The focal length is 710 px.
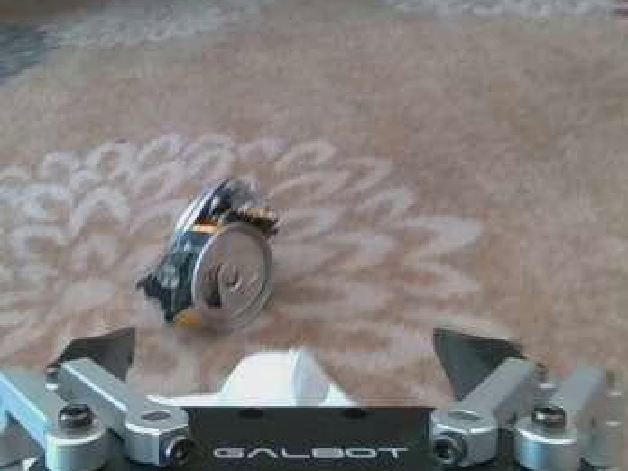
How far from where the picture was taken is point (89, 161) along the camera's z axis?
0.56 m

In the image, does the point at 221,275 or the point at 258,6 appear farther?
the point at 258,6

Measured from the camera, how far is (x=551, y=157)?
0.49 meters

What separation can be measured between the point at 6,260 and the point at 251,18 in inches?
20.49

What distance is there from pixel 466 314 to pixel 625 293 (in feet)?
0.26

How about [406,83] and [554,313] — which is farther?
[406,83]

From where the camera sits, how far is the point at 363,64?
0.68 metres

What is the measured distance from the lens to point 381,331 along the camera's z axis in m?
0.36

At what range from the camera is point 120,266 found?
1.393 feet

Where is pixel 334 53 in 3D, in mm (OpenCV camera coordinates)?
(21, -188, 719)

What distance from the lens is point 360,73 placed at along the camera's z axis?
2.182 ft

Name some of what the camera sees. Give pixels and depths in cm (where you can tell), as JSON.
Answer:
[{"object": "scrap", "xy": [215, 269], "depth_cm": 35.0}, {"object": "paper wad", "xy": [269, 381]}]

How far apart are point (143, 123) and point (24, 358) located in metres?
0.30

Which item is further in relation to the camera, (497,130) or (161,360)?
(497,130)

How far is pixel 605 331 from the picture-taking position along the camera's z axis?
1.130 feet

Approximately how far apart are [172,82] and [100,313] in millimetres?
366

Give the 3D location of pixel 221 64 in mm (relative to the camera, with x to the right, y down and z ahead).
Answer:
(-98, -181, 729)

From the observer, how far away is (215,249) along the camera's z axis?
34.8cm
